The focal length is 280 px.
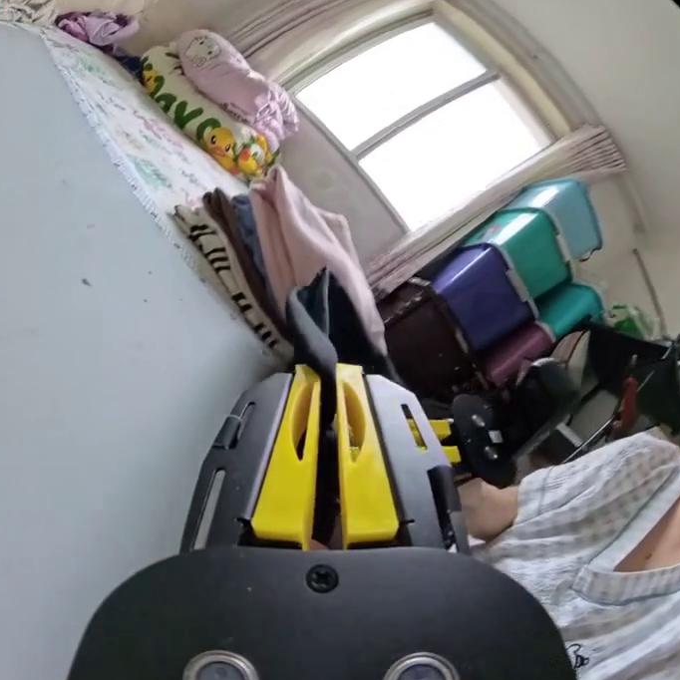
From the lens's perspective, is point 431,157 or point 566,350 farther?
point 431,157

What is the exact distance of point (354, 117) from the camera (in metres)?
1.760

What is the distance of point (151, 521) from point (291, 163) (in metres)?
2.010

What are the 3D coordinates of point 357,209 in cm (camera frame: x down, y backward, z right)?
(-84.9, -172.5, 11.7)

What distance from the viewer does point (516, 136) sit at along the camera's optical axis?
1.648 m

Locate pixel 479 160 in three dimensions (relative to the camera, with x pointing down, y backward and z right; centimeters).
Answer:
(-138.3, -174.9, 106.5)

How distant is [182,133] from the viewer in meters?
0.910

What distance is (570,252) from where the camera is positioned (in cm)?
109.6

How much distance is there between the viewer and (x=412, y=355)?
4.152ft

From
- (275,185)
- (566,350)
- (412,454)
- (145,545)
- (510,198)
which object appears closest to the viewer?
(412,454)

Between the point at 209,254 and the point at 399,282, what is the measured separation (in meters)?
1.256

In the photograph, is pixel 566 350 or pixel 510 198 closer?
pixel 566 350

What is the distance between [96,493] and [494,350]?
4.929 ft

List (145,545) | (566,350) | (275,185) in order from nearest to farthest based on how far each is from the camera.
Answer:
(145,545) → (275,185) → (566,350)

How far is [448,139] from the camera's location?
1736 mm

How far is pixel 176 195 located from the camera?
1.533ft

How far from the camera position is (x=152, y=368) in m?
0.187

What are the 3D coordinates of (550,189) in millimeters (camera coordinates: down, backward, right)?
(-833, -1154, 1151)

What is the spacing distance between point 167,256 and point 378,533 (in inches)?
14.26

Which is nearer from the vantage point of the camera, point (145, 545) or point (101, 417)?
point (145, 545)

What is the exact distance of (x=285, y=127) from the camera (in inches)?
53.97

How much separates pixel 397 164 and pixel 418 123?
401 millimetres

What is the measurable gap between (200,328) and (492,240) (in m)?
1.398
